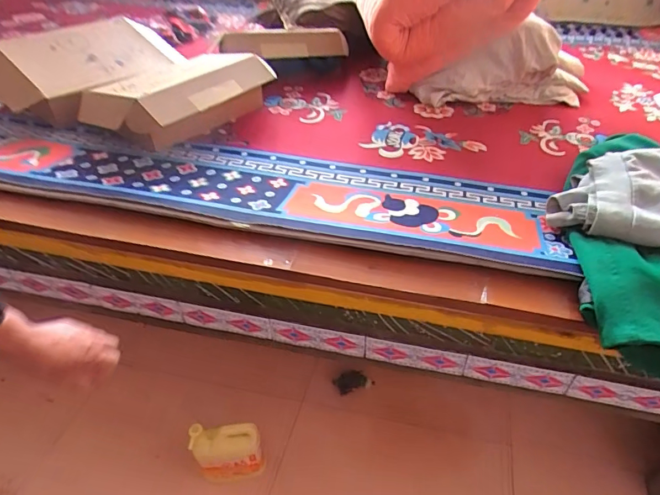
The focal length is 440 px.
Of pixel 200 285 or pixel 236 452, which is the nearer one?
pixel 200 285

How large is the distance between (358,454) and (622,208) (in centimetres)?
89.6

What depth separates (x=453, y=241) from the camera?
0.809 m

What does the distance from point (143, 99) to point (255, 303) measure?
0.577 metres

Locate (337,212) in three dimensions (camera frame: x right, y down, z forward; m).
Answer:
(0.018, -0.071, 0.898)

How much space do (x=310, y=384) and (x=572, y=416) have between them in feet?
2.411

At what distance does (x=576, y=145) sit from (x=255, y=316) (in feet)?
2.927

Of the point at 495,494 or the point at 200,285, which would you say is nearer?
the point at 200,285

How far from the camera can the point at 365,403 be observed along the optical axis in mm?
1252

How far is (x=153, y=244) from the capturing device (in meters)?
0.844

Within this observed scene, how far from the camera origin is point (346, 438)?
122.3 centimetres

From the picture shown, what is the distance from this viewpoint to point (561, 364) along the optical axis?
78.1cm

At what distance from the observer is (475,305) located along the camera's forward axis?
2.369 feet

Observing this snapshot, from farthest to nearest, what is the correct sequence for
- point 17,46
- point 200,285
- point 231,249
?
1. point 17,46
2. point 200,285
3. point 231,249

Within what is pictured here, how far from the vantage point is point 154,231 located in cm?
86.4

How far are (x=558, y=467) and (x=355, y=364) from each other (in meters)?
0.623

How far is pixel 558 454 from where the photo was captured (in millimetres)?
1167

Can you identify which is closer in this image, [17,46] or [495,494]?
[495,494]

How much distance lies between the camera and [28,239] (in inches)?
36.83

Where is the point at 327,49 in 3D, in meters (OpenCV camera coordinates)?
(-0.004, -0.620, 1.397)

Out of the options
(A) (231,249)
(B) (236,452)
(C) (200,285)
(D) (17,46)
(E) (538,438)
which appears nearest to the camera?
(A) (231,249)

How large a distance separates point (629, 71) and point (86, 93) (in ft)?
5.410

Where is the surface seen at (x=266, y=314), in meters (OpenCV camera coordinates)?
(-0.125, 0.135, 0.906)
